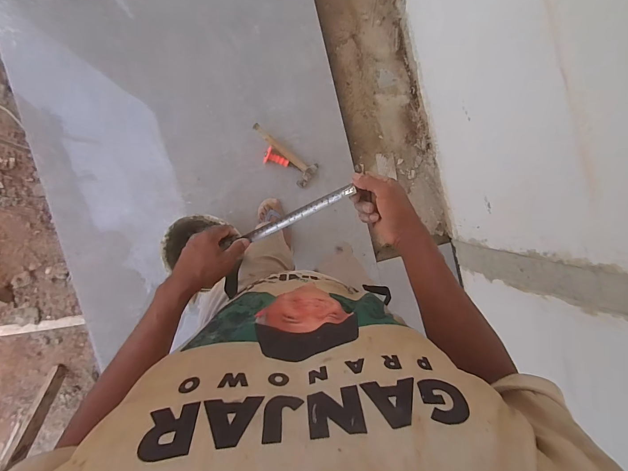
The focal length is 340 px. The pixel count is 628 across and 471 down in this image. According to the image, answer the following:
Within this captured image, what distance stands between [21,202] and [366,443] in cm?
196.5

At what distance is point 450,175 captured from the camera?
1.371m

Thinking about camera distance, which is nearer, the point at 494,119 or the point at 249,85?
the point at 494,119

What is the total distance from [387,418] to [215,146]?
1.394 meters

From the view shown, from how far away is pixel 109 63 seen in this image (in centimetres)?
137.2

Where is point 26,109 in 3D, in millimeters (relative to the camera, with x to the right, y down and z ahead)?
(-1077, -478, 1335)

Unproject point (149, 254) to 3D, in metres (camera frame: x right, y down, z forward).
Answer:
(-0.659, 0.075, 1.408)

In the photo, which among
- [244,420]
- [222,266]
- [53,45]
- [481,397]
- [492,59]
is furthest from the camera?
[53,45]

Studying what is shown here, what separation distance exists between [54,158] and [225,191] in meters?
0.640

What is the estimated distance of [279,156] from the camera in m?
1.424

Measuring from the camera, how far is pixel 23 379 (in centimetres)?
170.7

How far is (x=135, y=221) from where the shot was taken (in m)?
1.395

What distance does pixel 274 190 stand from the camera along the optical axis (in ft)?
4.733

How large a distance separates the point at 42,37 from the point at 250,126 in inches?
32.72

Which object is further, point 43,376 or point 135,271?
point 43,376

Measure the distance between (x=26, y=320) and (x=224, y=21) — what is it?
1605 mm

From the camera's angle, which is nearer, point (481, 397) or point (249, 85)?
point (481, 397)

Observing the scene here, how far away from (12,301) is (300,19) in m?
1.817

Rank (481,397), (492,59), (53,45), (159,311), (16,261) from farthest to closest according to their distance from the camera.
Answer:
(16,261) > (53,45) > (492,59) > (159,311) > (481,397)

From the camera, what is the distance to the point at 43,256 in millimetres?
1637

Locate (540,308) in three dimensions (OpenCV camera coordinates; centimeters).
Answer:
(72.2, 23.1, 102.9)

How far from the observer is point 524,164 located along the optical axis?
96.3 cm

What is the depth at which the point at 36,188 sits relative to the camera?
1.635 meters
